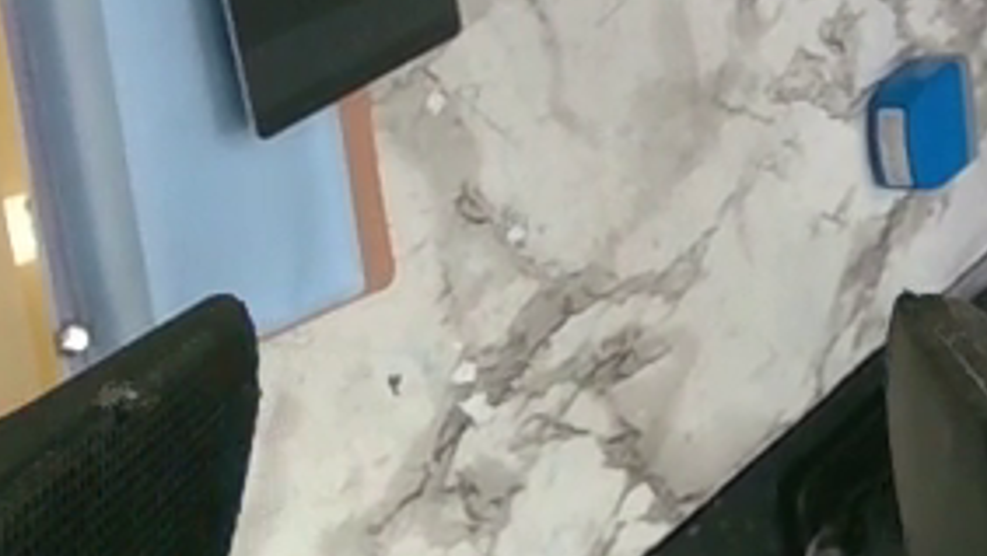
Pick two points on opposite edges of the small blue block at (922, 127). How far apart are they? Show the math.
Actual size ≈ 4.6 cm
Edges: (922, 61), (922, 187)
Size in pixels = 187 - 61 = 126 px
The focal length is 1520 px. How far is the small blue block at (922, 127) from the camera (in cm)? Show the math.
Depth = focal length * actual size / size in pixels = 1520 * 4.6 / 126 = 55.5 cm
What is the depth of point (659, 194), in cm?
44.1
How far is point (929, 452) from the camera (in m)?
0.130
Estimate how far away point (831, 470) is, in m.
0.525
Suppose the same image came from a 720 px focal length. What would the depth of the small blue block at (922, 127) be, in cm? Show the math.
Depth = focal length * actual size / size in pixels = 720 * 4.6 / 126 = 26.3 cm
